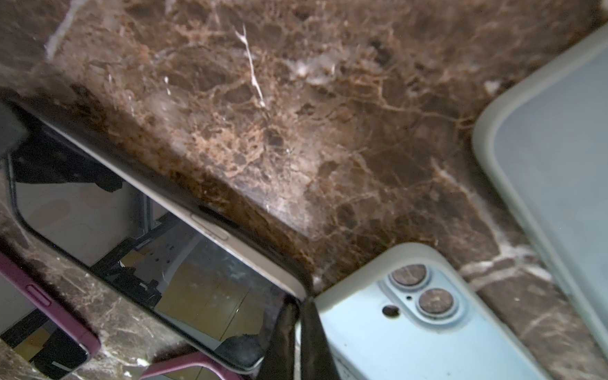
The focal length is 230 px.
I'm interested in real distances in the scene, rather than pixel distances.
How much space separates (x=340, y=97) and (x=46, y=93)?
0.131m

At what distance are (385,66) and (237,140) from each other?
59 mm

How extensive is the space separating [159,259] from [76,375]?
169 mm

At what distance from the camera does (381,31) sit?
0.237 ft

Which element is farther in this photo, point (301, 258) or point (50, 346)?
point (50, 346)

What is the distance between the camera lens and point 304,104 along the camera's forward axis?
3.29 inches

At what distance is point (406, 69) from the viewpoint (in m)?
0.075

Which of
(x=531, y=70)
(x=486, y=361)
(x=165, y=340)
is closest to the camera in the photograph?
(x=531, y=70)

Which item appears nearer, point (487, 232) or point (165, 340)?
point (487, 232)

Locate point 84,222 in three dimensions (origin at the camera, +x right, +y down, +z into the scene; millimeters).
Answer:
(-104, 14, 107)

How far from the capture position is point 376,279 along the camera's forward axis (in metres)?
0.089

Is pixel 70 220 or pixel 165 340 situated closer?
pixel 70 220

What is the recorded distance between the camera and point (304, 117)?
0.085 m

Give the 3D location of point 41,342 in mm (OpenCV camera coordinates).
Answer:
(-182, 98, 158)

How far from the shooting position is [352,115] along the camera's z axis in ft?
0.270

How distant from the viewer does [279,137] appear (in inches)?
3.52

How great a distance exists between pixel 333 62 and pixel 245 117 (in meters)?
0.038

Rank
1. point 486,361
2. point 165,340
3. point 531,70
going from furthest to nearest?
point 165,340, point 486,361, point 531,70

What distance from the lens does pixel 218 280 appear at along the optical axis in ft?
0.347

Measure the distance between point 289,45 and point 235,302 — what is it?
10.4cm

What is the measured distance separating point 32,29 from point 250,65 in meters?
0.096

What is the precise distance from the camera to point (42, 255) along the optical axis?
13.9 cm

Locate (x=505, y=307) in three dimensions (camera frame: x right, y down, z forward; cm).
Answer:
(8.2, 4.4, 9.7)
